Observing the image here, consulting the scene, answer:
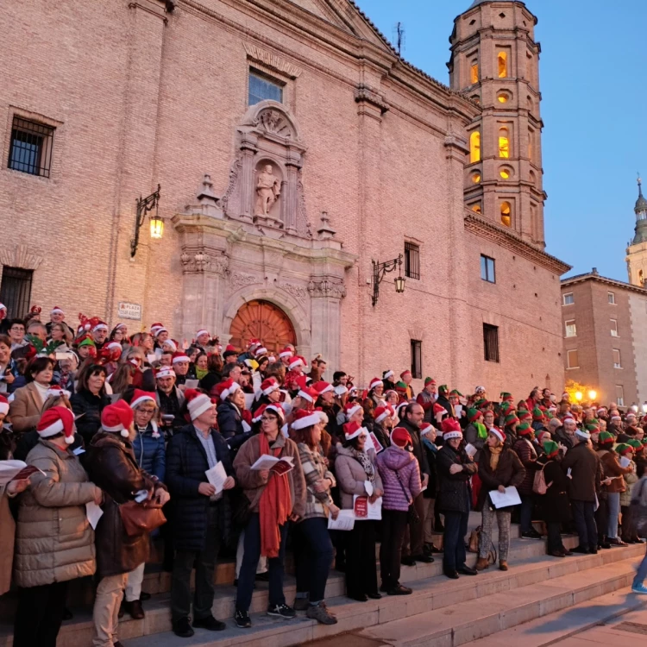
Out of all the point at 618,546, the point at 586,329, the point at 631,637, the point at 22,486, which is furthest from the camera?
the point at 586,329

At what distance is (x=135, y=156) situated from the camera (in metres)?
15.0

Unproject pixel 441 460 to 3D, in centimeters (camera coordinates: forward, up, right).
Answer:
(830, -179, 154)

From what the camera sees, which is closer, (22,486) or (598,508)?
(22,486)

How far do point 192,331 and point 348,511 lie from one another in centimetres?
954

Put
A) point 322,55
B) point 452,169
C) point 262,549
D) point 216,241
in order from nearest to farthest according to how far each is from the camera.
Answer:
point 262,549, point 216,241, point 322,55, point 452,169

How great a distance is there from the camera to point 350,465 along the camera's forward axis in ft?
22.5

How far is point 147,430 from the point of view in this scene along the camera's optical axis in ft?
19.5

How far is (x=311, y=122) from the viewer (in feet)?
63.5

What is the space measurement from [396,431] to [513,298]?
21167mm

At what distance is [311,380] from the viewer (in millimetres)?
10555

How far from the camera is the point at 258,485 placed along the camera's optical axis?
5793 millimetres

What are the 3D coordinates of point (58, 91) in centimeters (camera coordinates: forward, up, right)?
(1402, 512, -586)

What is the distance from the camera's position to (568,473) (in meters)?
10.9

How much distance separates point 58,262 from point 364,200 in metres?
9.90

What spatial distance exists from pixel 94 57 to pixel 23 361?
988 cm

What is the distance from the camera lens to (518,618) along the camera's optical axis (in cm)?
757

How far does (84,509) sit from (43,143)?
1153cm

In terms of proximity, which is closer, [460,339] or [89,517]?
[89,517]

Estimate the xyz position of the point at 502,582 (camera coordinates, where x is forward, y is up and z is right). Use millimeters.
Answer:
(8406, -3432, 2370)

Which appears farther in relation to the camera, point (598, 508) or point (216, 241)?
point (216, 241)

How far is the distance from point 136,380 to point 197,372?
2469mm

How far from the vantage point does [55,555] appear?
441 cm
